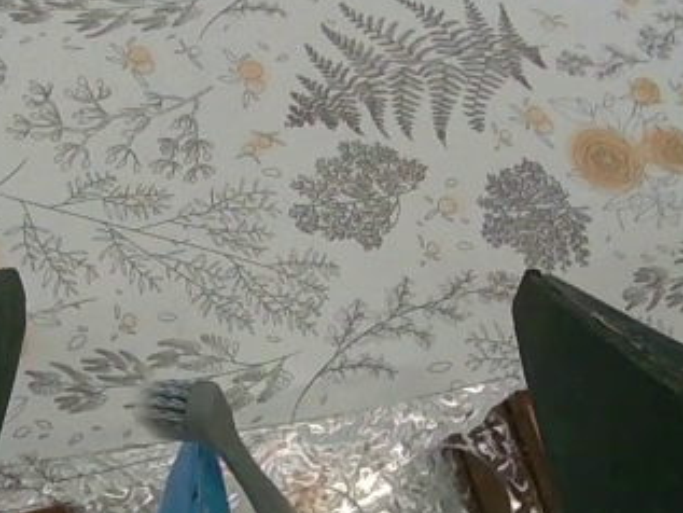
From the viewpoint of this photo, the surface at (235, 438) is 0.205 m away.
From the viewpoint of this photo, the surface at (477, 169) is 0.435 m away.
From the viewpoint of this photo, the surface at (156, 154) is 0.399 m away.
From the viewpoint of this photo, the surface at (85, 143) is 0.393 m away.
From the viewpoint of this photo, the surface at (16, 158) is 0.382 m away.
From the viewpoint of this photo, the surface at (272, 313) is 0.380 m away.
